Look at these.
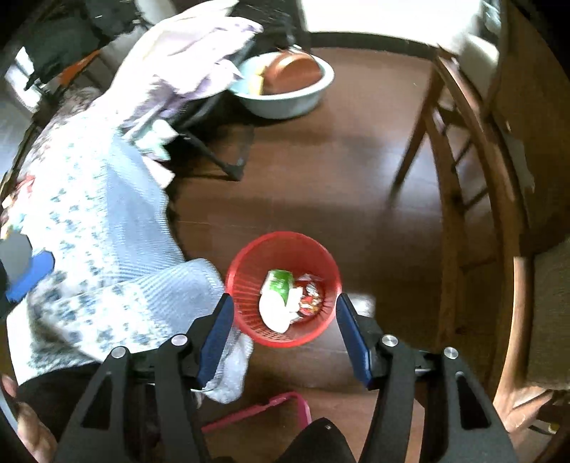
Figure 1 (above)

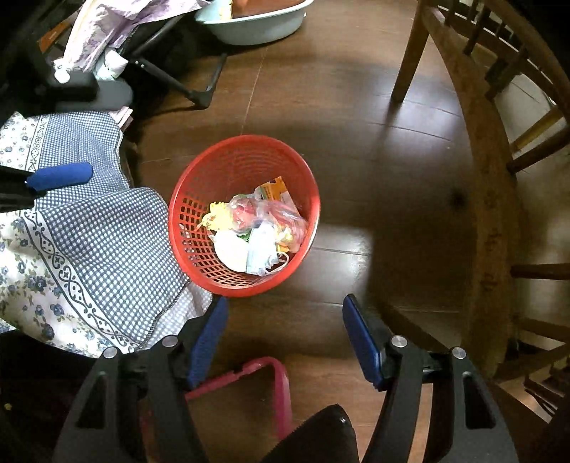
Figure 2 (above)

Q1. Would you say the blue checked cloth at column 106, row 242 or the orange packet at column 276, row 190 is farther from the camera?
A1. the orange packet

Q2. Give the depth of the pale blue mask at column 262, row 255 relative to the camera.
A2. about 0.314m

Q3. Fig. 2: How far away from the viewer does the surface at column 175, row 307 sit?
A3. about 0.254m

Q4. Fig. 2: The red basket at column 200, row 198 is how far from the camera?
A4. about 0.321m

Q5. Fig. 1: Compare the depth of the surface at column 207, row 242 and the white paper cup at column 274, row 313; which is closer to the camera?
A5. the white paper cup at column 274, row 313

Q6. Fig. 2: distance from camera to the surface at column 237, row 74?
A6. about 0.497m

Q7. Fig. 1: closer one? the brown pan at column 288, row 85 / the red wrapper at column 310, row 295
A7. the red wrapper

